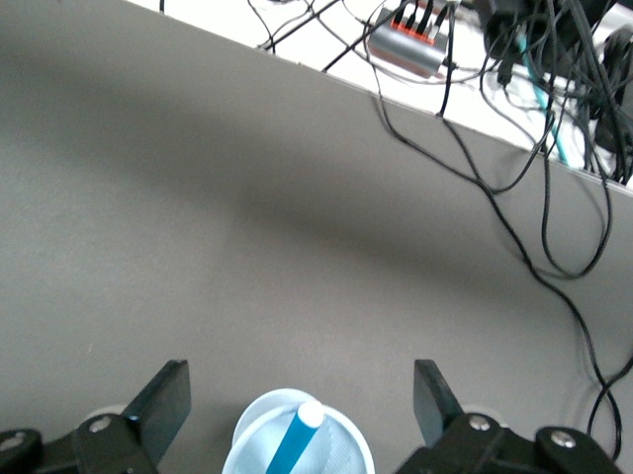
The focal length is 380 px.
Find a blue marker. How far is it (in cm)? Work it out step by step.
Location: (294, 440)
Opposite edges: (286, 434), (307, 445)
Apparent size = √((307 − 286)² + (445 − 434)²) = 24 px
Physical size ≈ 1.4 cm
Distance from the camera = focal length × physical size ÷ apparent size = 380 × 1.4 ÷ 24 = 22.2 cm
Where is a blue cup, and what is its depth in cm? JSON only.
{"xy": [341, 444], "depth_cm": 26.5}
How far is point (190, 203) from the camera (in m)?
0.356
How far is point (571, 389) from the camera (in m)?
0.372
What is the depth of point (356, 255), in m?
0.372
